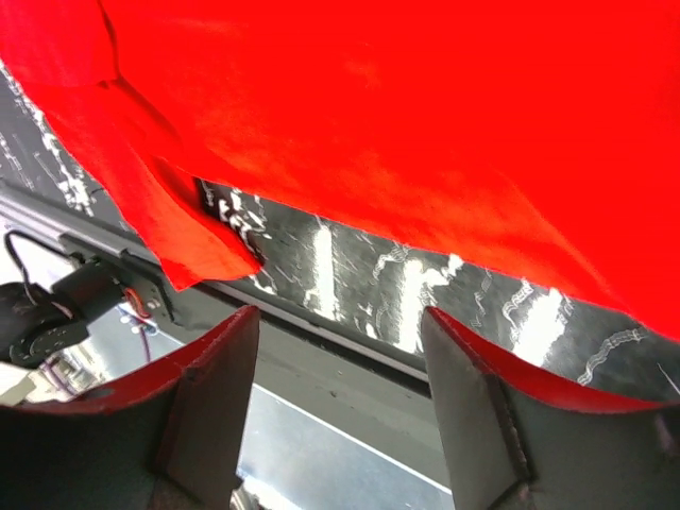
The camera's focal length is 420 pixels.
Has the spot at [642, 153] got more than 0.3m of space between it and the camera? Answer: No.
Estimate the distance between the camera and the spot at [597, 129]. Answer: Close to 0.163m.
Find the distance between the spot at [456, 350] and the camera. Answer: Roughly 0.102m from the viewpoint.
